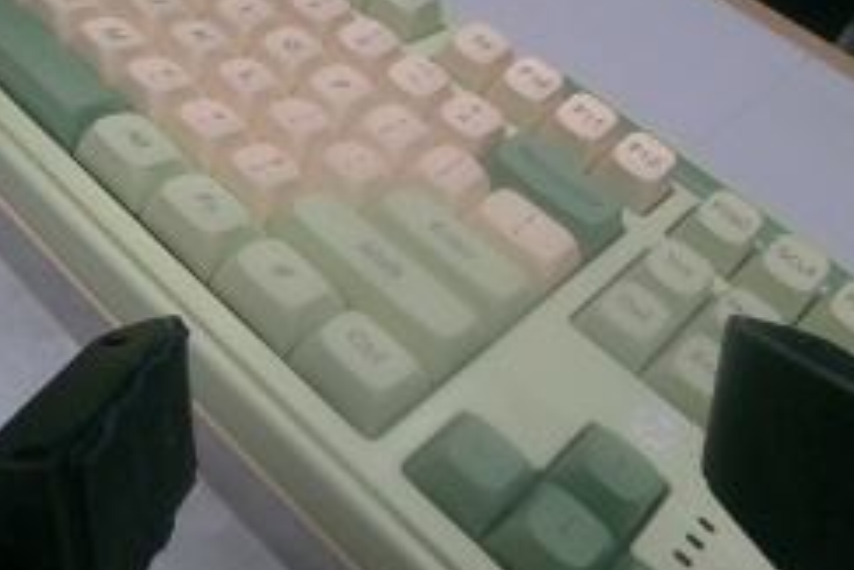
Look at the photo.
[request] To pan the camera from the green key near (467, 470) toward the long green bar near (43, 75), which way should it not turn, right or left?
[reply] right
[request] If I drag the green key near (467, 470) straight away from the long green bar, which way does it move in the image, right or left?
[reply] right
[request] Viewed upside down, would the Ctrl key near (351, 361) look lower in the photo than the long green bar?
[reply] no
